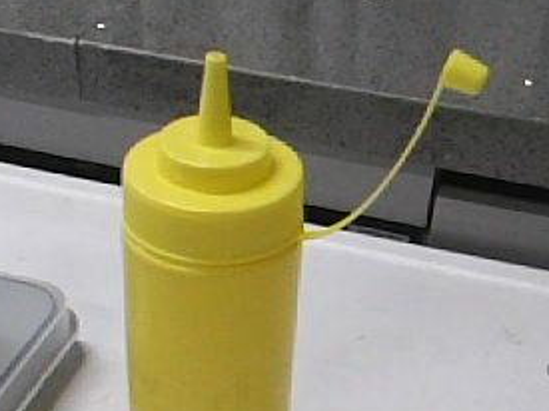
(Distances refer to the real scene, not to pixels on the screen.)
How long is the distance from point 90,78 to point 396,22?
0.20m

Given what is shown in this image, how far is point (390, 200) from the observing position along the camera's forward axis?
600 mm

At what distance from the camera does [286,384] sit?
360 millimetres

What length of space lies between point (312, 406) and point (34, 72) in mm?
283

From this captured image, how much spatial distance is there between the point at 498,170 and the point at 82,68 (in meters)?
0.25

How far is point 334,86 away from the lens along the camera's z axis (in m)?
0.56

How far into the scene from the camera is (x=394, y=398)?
1.559ft

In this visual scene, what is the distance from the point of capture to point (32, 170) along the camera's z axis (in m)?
0.65

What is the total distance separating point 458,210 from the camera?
23.09 inches

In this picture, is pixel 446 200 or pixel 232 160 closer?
pixel 232 160

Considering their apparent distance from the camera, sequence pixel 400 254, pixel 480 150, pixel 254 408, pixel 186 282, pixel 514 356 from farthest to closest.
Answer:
pixel 400 254 → pixel 480 150 → pixel 514 356 → pixel 254 408 → pixel 186 282

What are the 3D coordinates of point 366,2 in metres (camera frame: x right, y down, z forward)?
(0.062, -0.137, 0.678)

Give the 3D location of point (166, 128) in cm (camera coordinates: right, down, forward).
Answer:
(-3.6, -2.6, 33.0)

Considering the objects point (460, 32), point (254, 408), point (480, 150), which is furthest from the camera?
point (460, 32)

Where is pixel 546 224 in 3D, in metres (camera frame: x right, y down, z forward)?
(0.157, 0.011, 0.573)

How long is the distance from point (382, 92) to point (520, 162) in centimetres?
8.5

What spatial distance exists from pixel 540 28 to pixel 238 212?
408 mm

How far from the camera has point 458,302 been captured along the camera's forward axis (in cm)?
54.5

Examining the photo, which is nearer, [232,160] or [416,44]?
[232,160]

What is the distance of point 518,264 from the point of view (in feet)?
1.93

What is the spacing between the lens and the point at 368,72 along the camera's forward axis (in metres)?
0.57

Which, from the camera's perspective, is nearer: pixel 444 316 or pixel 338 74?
pixel 444 316

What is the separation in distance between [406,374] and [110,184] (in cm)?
25.6
